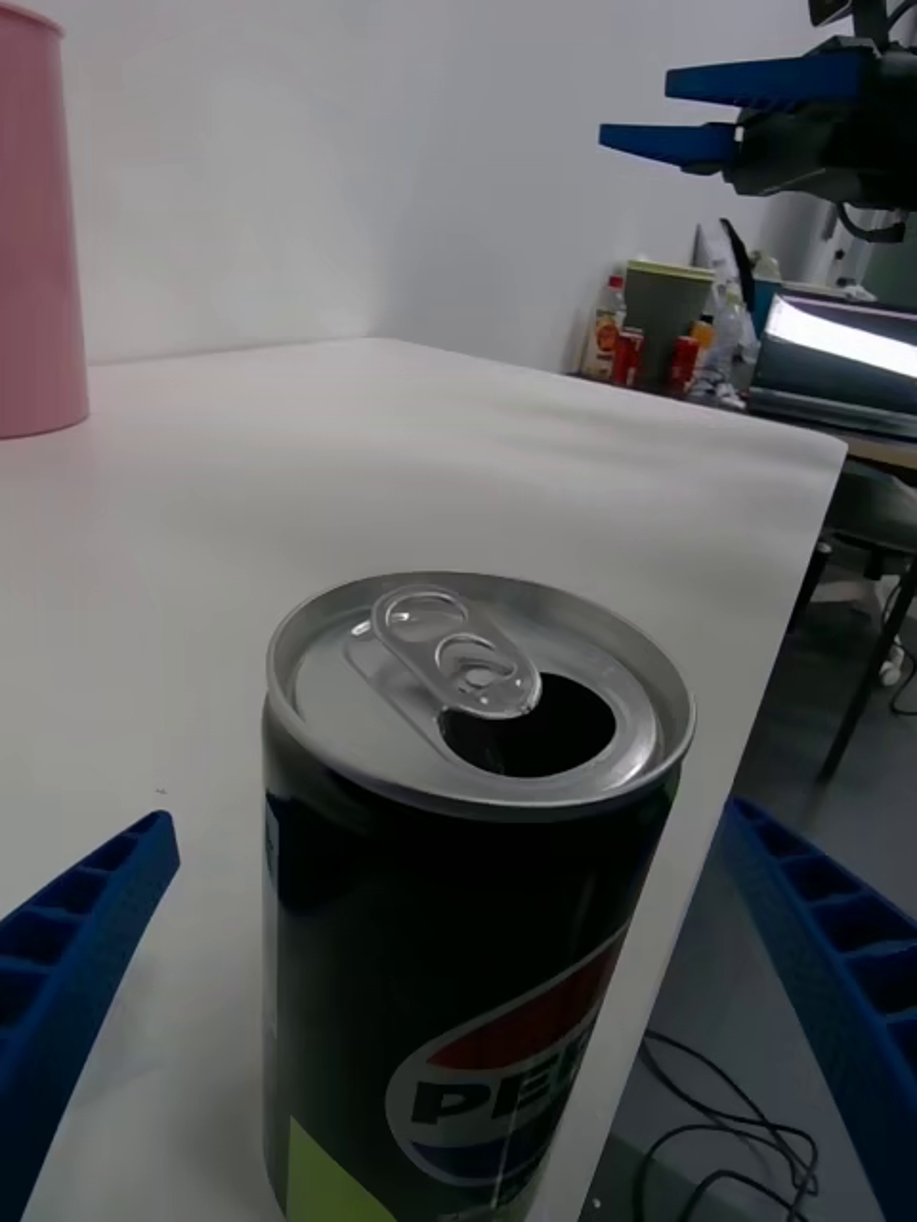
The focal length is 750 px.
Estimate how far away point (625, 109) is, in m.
1.404
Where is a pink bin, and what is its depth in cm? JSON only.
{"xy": [39, 231], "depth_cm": 44.0}
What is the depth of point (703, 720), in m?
0.280
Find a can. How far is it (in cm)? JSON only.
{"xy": [469, 879], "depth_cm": 7.5}
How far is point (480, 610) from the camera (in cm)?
10.6
